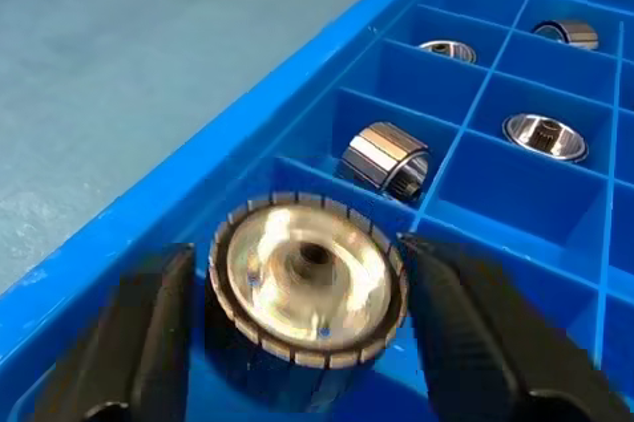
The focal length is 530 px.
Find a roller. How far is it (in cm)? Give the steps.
Position in the image: (307, 291)
Edges: (301, 410), (310, 194)
Size in the image = sqrt((310 - 301)**2 + (410 - 194)**2) = 216 px
True size ~ 4.3 cm
Distance = focal length * true size / size in the image = 530 * 4.3 / 216 = 10.6 cm
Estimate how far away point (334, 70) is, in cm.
19.9
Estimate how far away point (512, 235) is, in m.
0.194
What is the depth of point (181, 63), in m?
0.302
